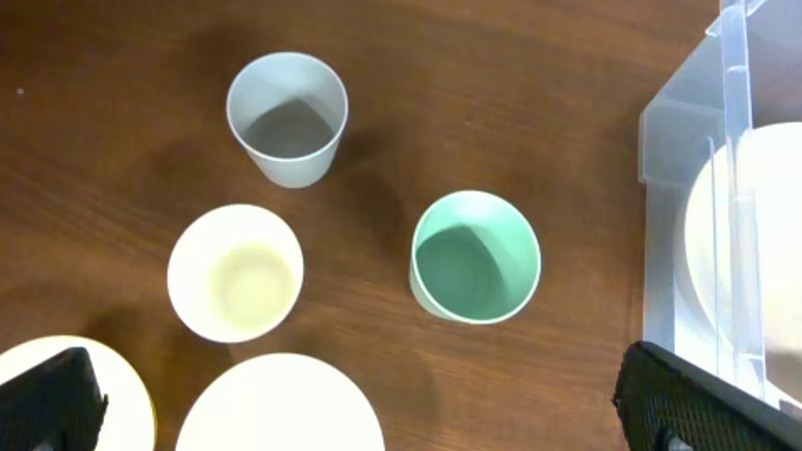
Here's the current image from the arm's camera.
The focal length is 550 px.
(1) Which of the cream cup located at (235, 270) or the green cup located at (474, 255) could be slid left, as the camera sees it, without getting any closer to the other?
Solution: the cream cup
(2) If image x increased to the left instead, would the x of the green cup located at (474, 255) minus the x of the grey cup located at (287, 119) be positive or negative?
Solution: negative
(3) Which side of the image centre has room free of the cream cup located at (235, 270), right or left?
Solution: right
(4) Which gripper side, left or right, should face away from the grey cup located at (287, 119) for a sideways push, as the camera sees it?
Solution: right
